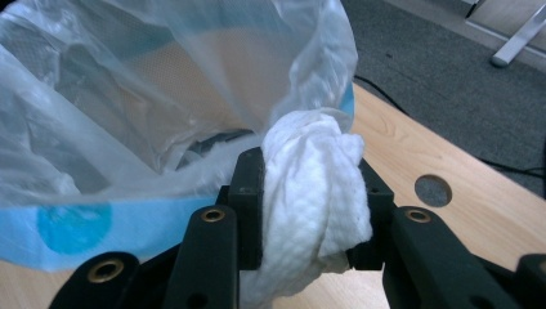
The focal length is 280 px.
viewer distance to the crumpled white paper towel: 7.9 cm.
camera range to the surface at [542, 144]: 106.3 cm.
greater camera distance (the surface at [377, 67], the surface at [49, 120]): The surface at [377, 67].
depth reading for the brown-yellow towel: Brown-yellow towel not found.
